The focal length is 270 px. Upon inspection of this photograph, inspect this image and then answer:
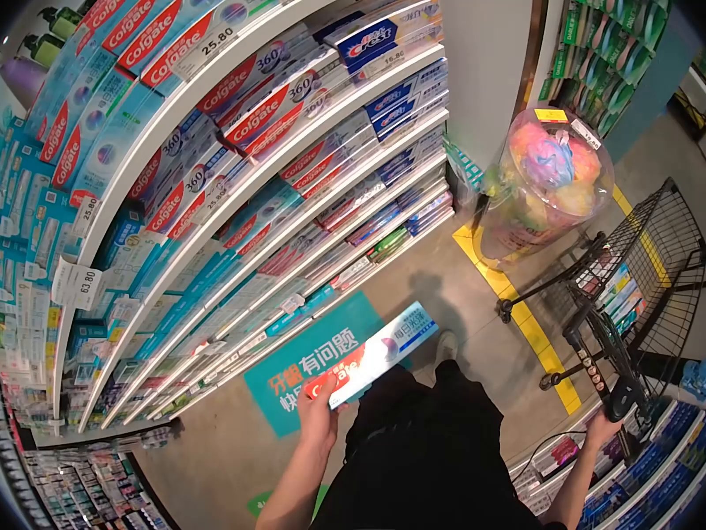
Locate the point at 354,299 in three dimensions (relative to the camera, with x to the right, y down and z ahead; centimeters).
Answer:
(1.0, 19.1, 151.6)

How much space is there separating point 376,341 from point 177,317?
0.680 meters

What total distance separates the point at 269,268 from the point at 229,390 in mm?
1361

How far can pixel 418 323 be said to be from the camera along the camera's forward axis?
0.395 meters

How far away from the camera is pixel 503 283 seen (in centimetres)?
125.8

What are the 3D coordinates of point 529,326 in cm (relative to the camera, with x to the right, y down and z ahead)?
(91.8, 32.0, 117.2)

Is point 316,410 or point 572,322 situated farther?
point 572,322

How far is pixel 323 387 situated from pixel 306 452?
10.8cm

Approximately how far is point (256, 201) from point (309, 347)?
115.7 centimetres

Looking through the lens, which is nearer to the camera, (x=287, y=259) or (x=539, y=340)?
(x=287, y=259)

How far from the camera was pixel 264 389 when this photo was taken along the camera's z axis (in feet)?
5.239

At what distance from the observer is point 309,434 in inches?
13.53

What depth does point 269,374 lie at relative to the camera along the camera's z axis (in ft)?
5.149

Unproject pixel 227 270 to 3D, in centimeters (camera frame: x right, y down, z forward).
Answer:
(-34.6, 1.5, 69.5)

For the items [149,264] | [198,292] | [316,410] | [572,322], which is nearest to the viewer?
[316,410]

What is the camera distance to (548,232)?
0.574 metres

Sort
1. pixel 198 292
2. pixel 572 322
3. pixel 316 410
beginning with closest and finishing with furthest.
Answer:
pixel 316 410 → pixel 572 322 → pixel 198 292

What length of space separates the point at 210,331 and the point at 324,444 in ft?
2.581

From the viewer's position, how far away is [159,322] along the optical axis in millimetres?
691

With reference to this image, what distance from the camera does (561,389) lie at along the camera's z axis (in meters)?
1.001

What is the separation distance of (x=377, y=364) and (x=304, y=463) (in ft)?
0.640

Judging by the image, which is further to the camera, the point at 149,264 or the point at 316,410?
the point at 149,264

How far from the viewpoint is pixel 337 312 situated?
5.056ft
